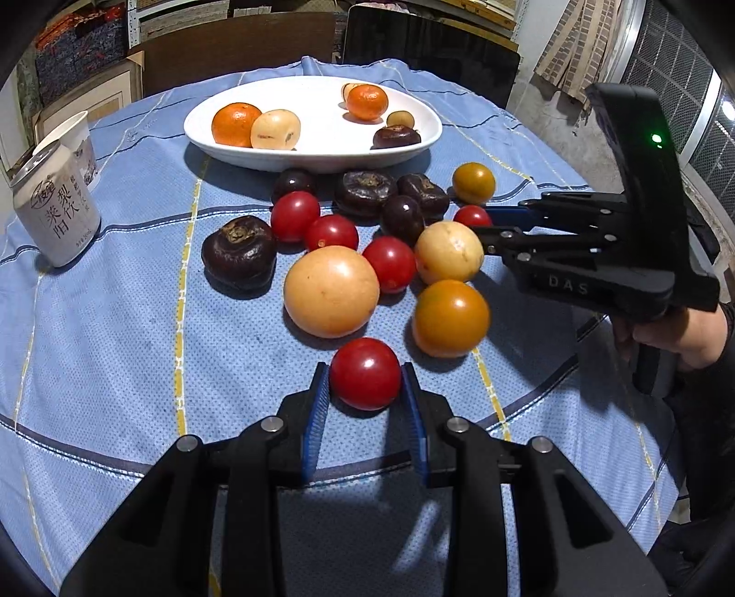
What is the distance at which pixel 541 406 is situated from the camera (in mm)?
134

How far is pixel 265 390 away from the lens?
12.0 centimetres

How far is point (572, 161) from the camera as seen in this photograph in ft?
3.44

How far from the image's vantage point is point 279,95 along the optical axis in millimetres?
278

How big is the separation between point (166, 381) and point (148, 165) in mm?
226

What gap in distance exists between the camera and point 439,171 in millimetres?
244

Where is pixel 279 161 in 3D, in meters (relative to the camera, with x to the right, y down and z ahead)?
(-0.055, -0.092, 0.163)

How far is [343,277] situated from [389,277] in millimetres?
30

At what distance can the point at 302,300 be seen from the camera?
0.12 metres

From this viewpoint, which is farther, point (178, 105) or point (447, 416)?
point (178, 105)

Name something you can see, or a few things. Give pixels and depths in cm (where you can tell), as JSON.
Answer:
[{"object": "small glossy red tomato", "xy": [365, 373], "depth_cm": 10.7}, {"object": "deep orange tomato-like fruit", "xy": [451, 318], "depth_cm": 12.2}, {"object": "large pale orange round fruit", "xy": [331, 291], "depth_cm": 11.7}, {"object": "blue cloth-covered bench", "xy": [115, 330]}, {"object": "white drink can", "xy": [55, 216]}]

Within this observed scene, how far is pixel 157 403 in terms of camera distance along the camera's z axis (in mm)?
104

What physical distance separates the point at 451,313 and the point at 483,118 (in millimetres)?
407

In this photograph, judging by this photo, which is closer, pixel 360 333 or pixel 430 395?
pixel 430 395

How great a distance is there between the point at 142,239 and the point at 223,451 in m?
0.17

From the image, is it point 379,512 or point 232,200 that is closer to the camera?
point 379,512

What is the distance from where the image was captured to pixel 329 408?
0.396 feet

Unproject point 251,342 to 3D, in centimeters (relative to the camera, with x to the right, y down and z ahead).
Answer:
(-5.6, 2.0, 13.2)
